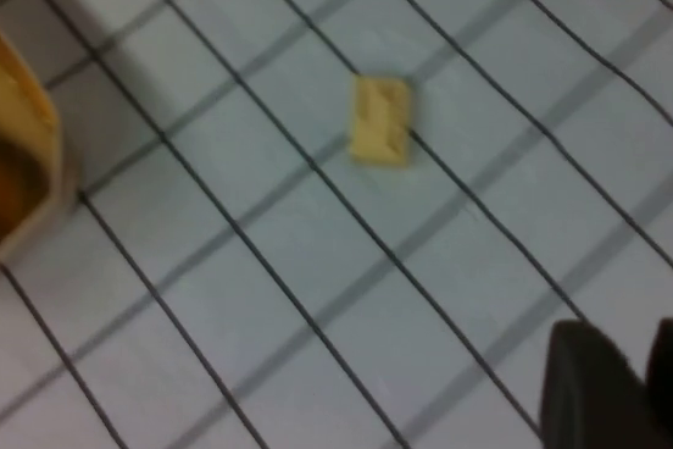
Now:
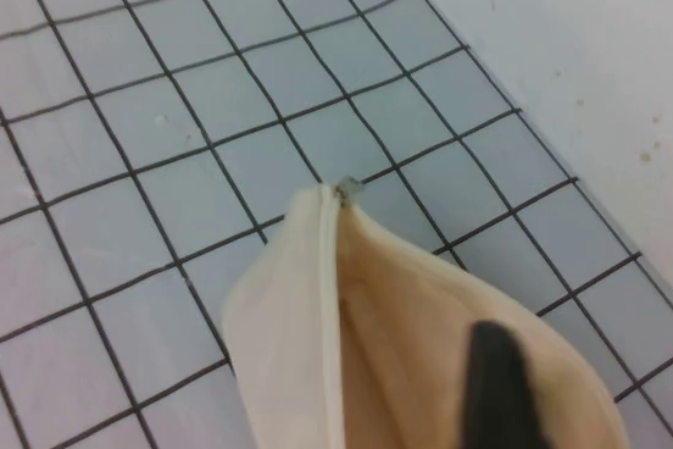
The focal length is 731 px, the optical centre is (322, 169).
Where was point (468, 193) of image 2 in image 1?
out of view
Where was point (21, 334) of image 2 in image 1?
out of view
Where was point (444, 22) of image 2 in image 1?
out of view
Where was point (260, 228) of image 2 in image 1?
out of view
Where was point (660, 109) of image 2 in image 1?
out of view
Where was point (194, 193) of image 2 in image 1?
out of view
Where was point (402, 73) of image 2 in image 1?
out of view
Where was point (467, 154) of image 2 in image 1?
out of view
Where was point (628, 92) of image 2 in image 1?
out of view
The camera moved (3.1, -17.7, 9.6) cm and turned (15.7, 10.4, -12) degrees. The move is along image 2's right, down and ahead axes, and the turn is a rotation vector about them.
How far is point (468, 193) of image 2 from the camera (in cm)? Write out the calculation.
In image 1: out of view, so can't triangulate
Estimated depth: about 37.8 cm
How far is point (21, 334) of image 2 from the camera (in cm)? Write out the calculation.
In image 1: out of view, so can't triangulate
Estimated depth: about 29.3 cm
